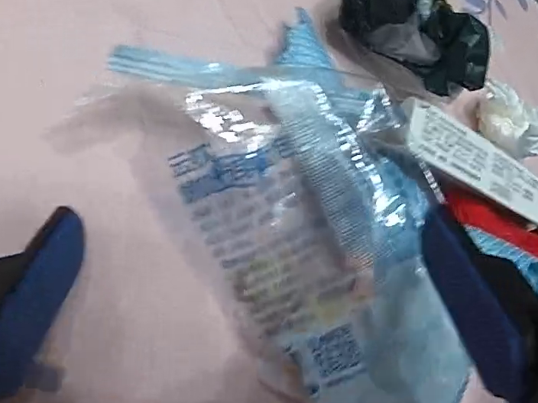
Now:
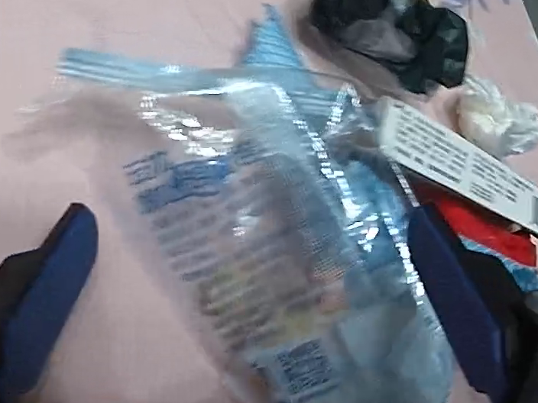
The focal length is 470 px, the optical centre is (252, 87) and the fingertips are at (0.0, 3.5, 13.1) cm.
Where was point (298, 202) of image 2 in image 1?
[332, 194]
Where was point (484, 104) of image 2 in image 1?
[504, 107]
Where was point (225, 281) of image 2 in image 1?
[261, 268]
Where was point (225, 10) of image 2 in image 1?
[257, 12]
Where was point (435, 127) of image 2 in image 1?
[458, 127]
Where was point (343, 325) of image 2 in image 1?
[374, 310]
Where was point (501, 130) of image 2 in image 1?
[519, 133]
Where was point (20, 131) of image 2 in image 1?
[63, 125]
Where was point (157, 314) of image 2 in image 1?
[195, 301]
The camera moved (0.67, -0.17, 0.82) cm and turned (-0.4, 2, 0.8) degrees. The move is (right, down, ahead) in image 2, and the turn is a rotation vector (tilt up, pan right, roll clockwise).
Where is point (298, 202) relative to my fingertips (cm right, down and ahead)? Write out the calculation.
In image 1: (332, 194)
Lens distortion: small
Without the rotation = (332, 194) rotated by (0.4, -2, -0.8) degrees = (317, 189)
Disparity in x = 317 - 298 = 19 px
Pixels from centre = 317 - 252 = 65 px
Depth = (focal length * move right - pixels from centre * move ahead) / disparity = (470 * 0.67 - 65 * 0.82) / 19 = (314.9 - 53.3) / 19 = 261.6 / 19 = 13.8 cm
Right of the camera = (x - centre x) * depth / focal length = (298 - 252) * 13.8 / 470 = 1.4 cm
Down from the camera = (y - centre y) * depth / focal length = (202 - 87) * 13.8 / 470 = 3.4 cm
From the fingertips = (right, down, depth) - fingertips = (1.4, 3.4, 13.8) - (0.0, 3.5, 13.1) = (1.4, -0.1, 0.7) cm
Would closing now pinch that exact spot? maybe
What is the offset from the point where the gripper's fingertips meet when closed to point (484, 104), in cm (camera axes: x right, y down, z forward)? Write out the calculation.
In image 1: (504, 107)
Lens distortion: too large to triangulate
Estimated depth: about 22.3 cm
Right of the camera: about 12.1 cm
Down from the camera: about 0.9 cm
From the fingertips = (right, down, depth) - fingertips = (12.1, 0.9, 22.3) - (0.0, 3.5, 13.1) = (12.1, -2.6, 9.2) cm
Would closing now pinch that exact spot? no
